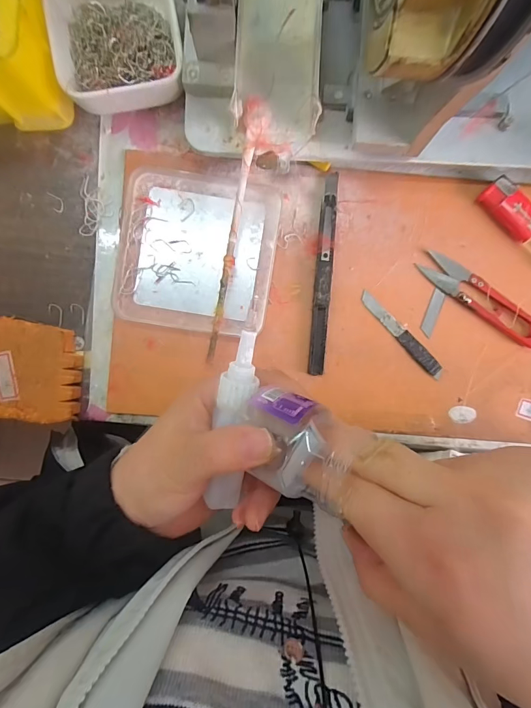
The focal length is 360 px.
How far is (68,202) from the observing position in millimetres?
264

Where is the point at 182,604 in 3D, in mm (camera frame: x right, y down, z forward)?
(-41, 125, 182)

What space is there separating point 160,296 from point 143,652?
0.659ft

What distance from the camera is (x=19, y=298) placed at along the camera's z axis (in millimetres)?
267

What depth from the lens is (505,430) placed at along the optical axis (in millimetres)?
266

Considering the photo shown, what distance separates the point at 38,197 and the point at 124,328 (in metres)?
0.114

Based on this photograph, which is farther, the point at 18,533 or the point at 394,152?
the point at 394,152

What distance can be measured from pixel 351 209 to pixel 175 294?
0.141 metres

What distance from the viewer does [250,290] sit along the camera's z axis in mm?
262

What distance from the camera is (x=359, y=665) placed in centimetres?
16.6

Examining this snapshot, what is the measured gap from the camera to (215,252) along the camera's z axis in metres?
0.260

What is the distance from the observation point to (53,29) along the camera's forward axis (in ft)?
0.766

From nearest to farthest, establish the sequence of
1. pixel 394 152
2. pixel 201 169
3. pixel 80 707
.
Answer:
pixel 80 707, pixel 394 152, pixel 201 169

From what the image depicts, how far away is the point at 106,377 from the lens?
26.4 centimetres

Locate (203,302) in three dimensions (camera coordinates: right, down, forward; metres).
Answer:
(-0.044, -0.037, 0.262)

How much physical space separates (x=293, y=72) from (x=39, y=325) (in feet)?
0.798

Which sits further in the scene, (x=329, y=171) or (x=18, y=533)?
(x=329, y=171)

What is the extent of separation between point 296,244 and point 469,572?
0.214 metres

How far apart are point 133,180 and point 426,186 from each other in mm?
210

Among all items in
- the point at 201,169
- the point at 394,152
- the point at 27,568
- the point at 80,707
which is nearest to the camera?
the point at 80,707

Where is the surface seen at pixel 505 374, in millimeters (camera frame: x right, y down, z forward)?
(177, 15, 268)

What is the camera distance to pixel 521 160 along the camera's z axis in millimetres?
243

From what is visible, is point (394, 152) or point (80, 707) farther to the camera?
point (394, 152)
